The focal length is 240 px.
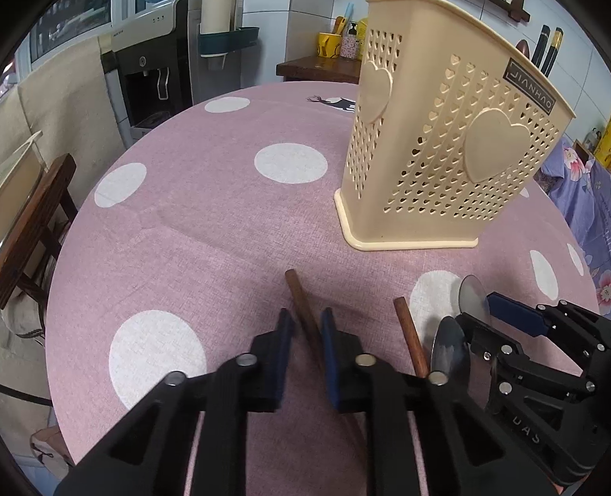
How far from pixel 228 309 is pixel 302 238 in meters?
0.069

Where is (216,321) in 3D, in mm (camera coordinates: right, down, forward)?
(-51, 42, 124)

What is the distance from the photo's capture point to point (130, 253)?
0.468 ft

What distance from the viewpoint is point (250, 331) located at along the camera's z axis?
0.403ft

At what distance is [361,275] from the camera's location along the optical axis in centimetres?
15.0

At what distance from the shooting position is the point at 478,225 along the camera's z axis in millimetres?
153

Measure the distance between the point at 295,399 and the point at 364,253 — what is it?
0.341 ft

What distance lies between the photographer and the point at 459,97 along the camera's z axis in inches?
2.74

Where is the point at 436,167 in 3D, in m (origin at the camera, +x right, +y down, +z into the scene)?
(0.069, -0.043, 0.107)

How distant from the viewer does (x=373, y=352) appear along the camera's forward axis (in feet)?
0.397

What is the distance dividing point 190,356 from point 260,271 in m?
0.067

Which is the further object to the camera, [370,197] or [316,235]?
[316,235]

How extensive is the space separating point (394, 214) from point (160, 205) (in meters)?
0.181

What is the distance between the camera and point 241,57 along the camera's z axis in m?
0.580

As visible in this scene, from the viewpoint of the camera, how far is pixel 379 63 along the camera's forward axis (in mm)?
85

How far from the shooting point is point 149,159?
8.36 inches

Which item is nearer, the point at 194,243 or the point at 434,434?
the point at 434,434

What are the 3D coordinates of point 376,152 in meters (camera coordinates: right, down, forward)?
(0.035, -0.048, 0.109)

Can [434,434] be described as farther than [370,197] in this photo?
No

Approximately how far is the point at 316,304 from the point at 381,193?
73 mm

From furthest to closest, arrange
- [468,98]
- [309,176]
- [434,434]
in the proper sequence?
[309,176]
[468,98]
[434,434]

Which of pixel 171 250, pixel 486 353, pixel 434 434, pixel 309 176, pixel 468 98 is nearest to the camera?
pixel 434 434

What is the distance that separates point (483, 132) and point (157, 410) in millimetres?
171
